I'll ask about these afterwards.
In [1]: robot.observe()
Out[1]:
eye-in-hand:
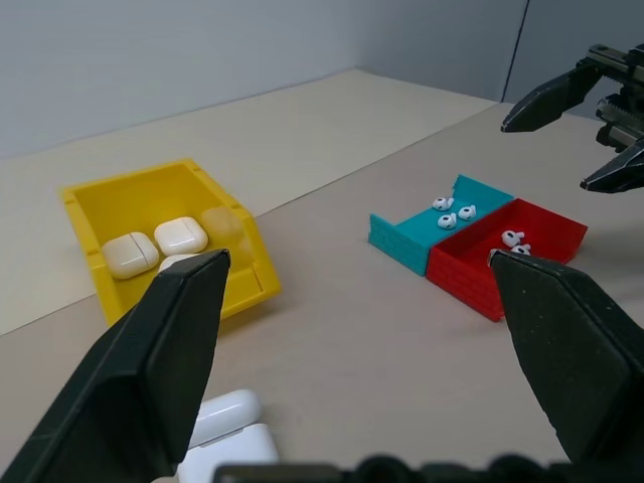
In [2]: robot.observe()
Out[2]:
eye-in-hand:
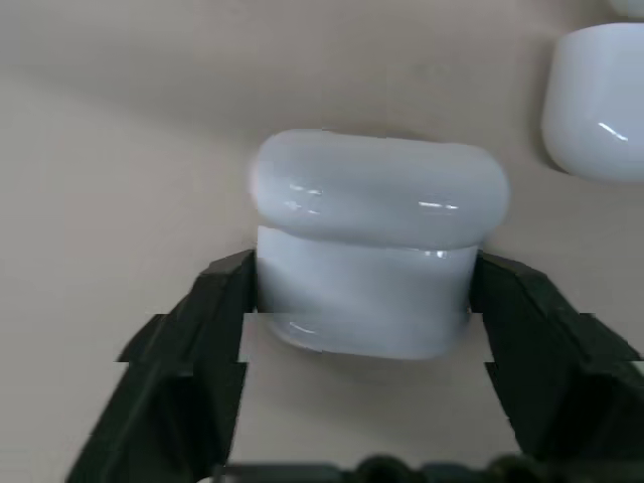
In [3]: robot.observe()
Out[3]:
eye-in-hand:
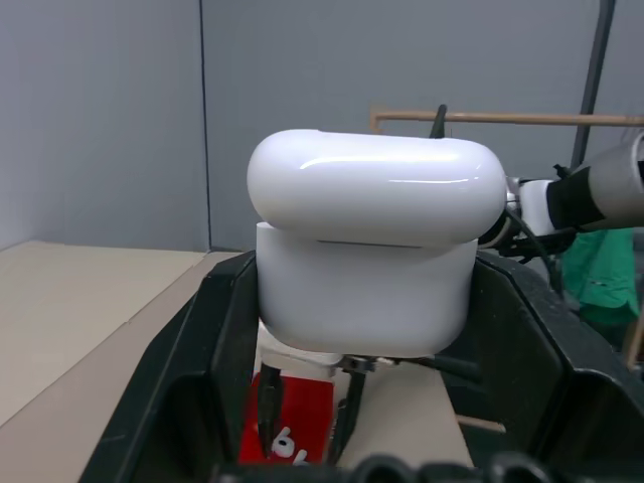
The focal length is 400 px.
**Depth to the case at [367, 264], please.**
Roughly 8.3 cm.

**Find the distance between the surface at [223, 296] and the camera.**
Roughly 7.5 cm.

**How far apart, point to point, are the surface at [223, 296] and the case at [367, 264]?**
Roughly 3.0 cm.

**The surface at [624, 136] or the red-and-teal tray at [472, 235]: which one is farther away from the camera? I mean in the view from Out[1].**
The red-and-teal tray at [472, 235].

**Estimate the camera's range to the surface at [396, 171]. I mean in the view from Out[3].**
Roughly 7.2 cm.

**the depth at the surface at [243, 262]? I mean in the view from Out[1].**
Roughly 30.1 cm.

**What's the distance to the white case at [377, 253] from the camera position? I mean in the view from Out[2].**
Roughly 8.5 cm.

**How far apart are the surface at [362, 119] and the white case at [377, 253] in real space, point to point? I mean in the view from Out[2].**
Roughly 3.6 cm.

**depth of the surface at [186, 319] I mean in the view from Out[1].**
Roughly 7.2 cm.

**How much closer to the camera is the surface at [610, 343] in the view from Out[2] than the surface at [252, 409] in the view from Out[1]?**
14.6 cm.

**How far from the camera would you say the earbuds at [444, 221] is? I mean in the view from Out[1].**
Roughly 38.2 cm.

